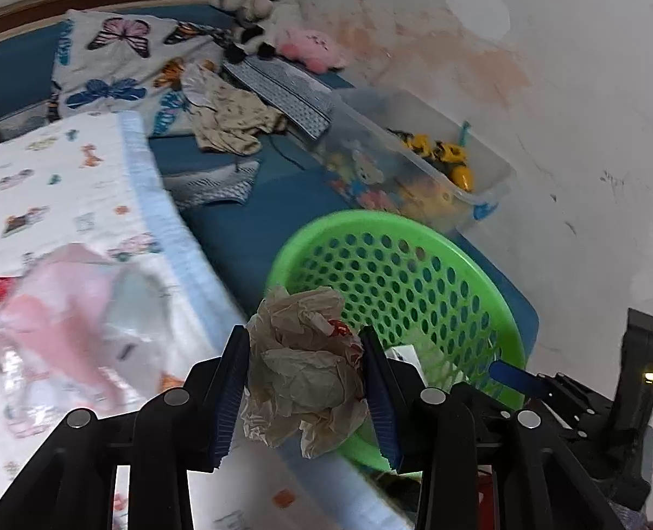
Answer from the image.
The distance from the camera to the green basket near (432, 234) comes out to 37.4 cm.
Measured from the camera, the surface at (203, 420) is 6.8 cm away.
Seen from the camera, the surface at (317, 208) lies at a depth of 81.5 cm.
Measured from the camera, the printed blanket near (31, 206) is 24.3 cm away.
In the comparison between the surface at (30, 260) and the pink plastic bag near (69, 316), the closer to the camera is the pink plastic bag near (69, 316).
